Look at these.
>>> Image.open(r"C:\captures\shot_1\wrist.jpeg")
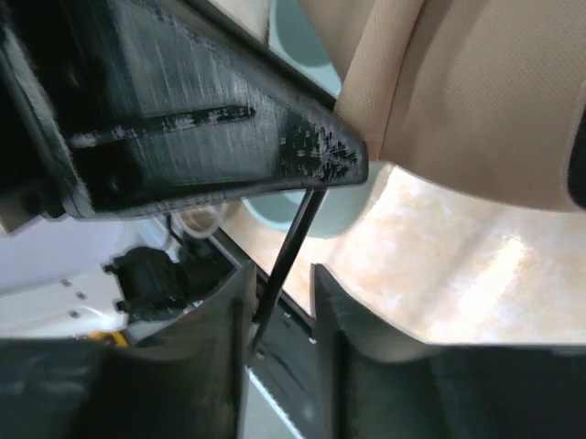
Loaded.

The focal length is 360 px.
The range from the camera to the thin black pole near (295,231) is 12.1 cm.
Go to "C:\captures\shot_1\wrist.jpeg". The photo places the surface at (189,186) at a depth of 10.8 cm.
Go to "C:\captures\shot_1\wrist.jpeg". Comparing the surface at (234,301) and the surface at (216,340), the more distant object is the surface at (234,301).
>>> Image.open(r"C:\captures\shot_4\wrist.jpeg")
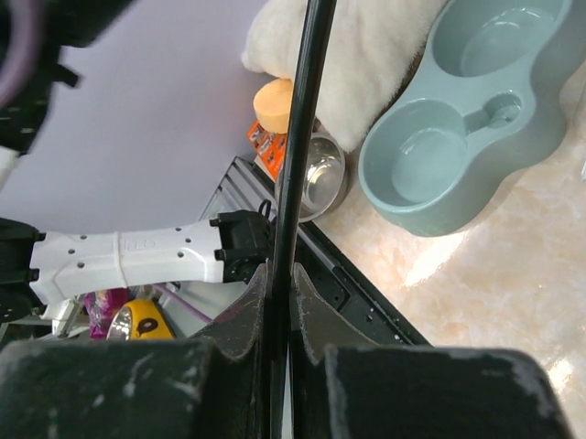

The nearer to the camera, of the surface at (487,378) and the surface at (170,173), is the surface at (487,378).
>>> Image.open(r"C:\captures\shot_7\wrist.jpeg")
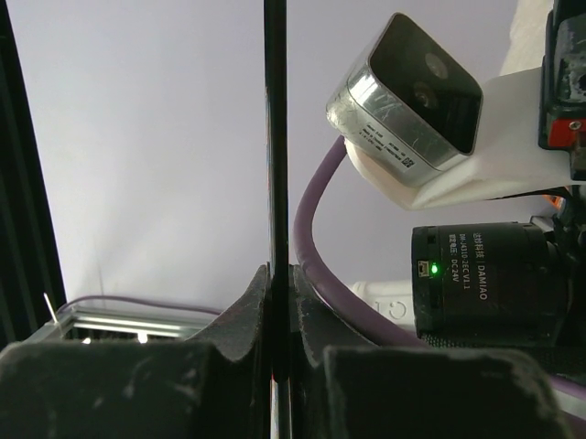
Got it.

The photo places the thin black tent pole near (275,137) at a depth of 9.7 cm.
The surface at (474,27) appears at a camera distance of 54.1 cm.
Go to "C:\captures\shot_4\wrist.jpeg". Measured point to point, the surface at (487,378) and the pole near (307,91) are 8.0 cm apart.
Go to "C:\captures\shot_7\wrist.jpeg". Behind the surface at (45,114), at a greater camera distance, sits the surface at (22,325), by 127.0 cm.
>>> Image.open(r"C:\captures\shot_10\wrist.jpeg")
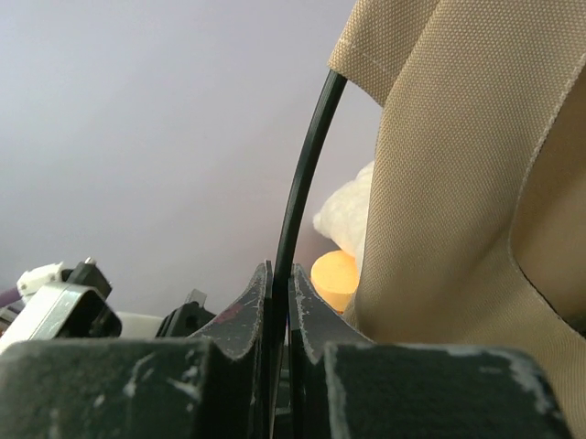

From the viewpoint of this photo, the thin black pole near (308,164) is 10.3 cm away.
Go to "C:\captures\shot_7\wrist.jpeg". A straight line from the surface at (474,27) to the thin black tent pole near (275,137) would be 59.4 cm long.
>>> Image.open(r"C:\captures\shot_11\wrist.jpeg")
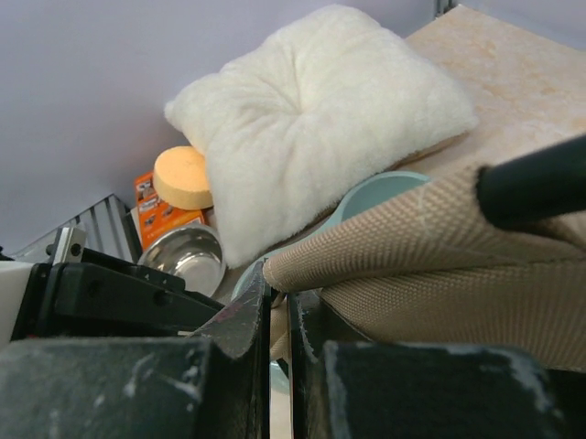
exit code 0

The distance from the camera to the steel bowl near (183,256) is 50.3 cm.
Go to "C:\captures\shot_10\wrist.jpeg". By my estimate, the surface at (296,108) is 56.4 cm from the camera.
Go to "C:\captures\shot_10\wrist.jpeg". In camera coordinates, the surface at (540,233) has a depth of 14.5 cm.
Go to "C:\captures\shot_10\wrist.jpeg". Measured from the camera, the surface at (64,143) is 50.4 cm away.
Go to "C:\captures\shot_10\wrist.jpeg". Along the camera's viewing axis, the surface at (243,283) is 67.6 cm out.
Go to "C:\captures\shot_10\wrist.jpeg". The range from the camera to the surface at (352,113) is 59.0 cm.
